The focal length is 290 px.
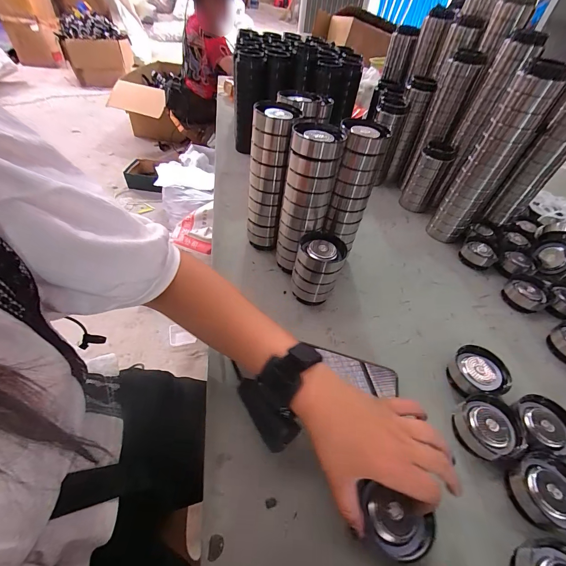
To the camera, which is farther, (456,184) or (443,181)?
(443,181)

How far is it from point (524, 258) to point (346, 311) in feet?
1.18

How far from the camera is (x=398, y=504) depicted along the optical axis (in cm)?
25.6

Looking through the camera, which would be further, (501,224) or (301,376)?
(501,224)

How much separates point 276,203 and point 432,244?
33.5cm

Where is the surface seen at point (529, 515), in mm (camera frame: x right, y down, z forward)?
(236, 223, 277)

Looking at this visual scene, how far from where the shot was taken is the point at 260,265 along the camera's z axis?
0.49 metres

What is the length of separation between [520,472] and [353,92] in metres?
0.79

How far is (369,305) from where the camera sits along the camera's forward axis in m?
0.45

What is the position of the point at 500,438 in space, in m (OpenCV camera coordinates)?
(0.231, 0.166, 0.307)

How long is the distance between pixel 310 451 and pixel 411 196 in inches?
22.24

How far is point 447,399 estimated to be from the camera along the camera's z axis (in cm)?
36.1

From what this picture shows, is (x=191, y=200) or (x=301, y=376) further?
(x=191, y=200)

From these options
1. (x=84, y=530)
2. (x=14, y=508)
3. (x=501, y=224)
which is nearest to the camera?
(x=14, y=508)

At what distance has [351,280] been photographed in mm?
489

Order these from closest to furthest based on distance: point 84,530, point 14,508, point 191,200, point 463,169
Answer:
point 14,508 < point 84,530 < point 463,169 < point 191,200

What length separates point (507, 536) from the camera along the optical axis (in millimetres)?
276

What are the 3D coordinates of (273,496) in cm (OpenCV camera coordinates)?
(-0.9, 20.3, 27.5)

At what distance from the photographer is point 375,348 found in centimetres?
40.0

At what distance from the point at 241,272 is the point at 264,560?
350 millimetres

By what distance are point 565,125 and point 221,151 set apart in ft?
2.19

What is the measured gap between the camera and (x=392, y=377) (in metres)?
0.37

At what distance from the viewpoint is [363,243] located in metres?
0.57
